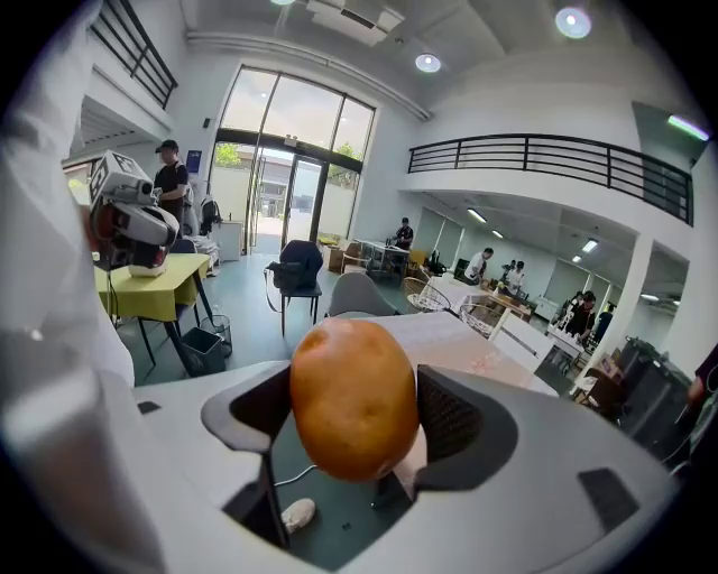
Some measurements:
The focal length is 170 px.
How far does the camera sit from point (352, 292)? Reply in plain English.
From the lens, point (352, 292) is about 1.10 metres away.
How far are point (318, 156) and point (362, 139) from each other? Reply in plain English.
Measured in 3D, the distance from point (318, 156) to point (362, 139) is 1.36 metres.
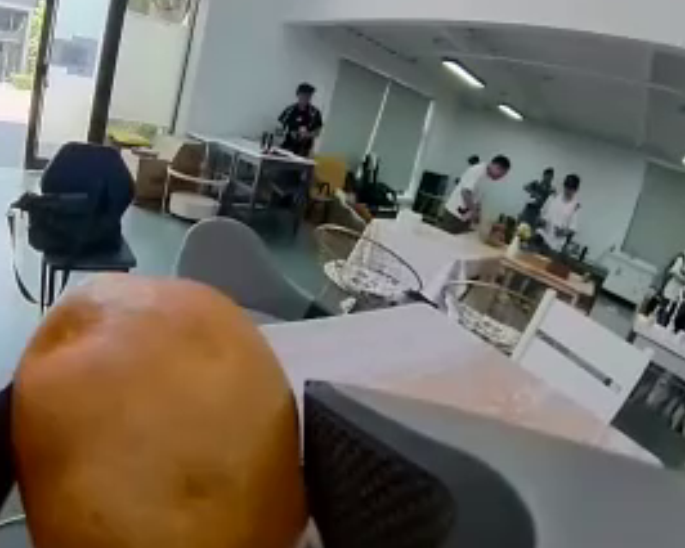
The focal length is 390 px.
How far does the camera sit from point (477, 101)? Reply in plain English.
From the lens, point (477, 101) is about 6.87 metres away.
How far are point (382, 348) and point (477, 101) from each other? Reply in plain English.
Measured in 3D, the distance from point (382, 348) to point (477, 101) is 7.19 metres.
